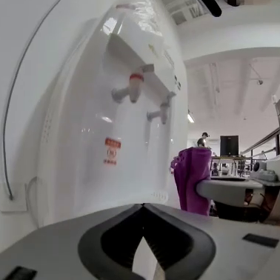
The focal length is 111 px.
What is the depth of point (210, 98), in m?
3.99
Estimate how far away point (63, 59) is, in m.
0.29
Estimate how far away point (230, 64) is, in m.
2.24
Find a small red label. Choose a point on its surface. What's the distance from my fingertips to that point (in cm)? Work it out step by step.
Where the fingertips would meet: pixel (149, 197), depth: about 11.0 cm
Small red label: pixel (113, 150), depth: about 19.6 cm
Ahead = object depth - fingertip depth = 19.6 - 11.0 = 8.6 cm
Right of the fingertips: about -5.8 cm
Down from the fingertips: about -4.5 cm
Total distance = sqrt(ahead^2 + right^2 + down^2) = sqrt(8.6^2 + (-5.8)^2 + (-4.5)^2) = 11.3 cm
